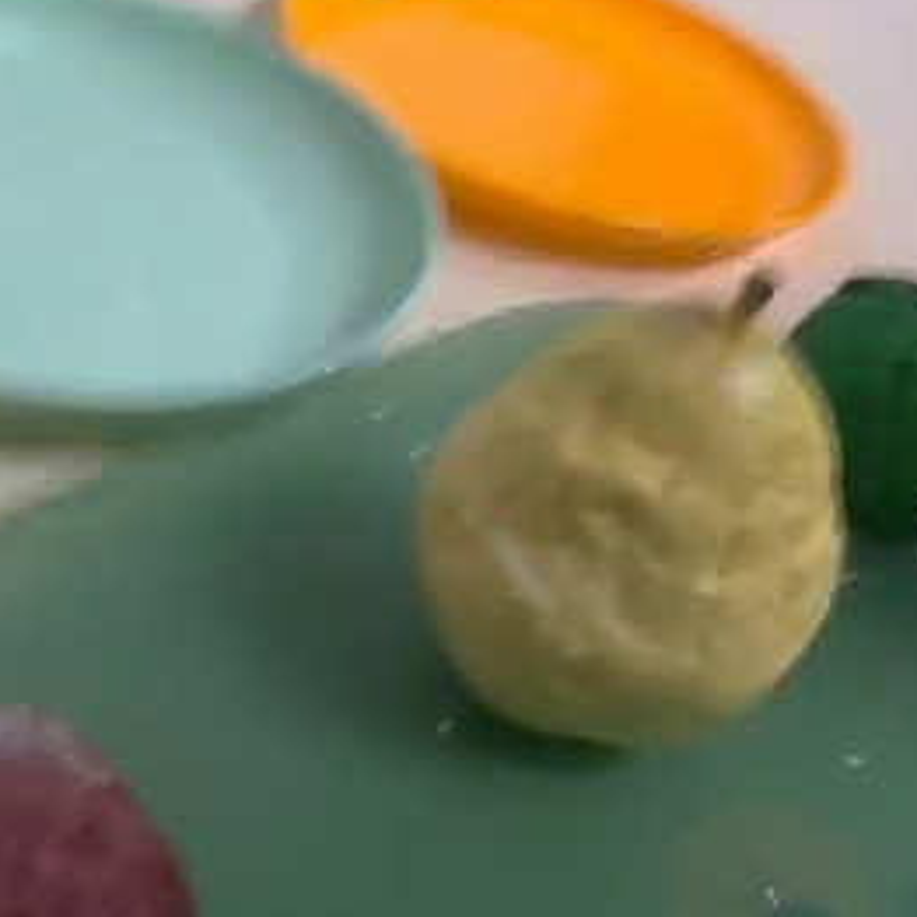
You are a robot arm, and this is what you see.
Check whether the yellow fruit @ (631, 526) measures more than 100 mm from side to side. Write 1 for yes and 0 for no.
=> 0
